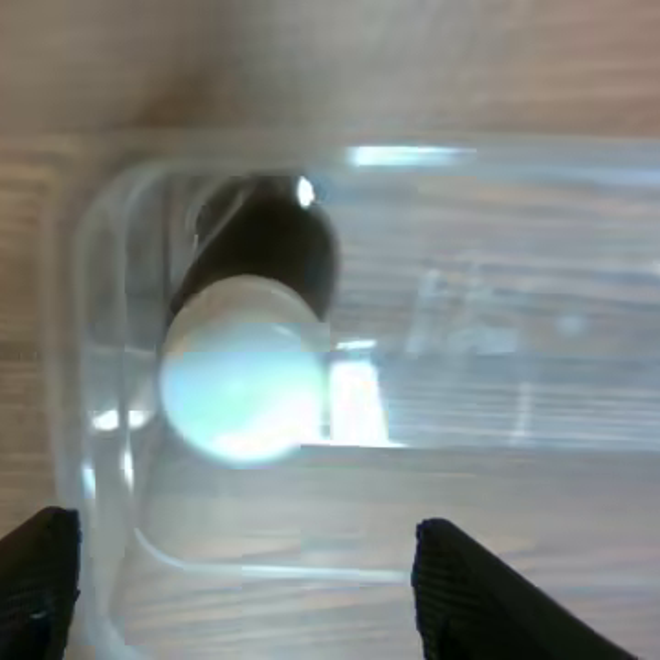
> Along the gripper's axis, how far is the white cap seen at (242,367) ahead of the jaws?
0.6 in.
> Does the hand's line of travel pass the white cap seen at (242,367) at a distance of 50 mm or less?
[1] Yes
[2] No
[1] Yes
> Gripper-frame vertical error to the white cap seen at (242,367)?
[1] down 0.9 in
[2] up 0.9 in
[2] up 0.9 in
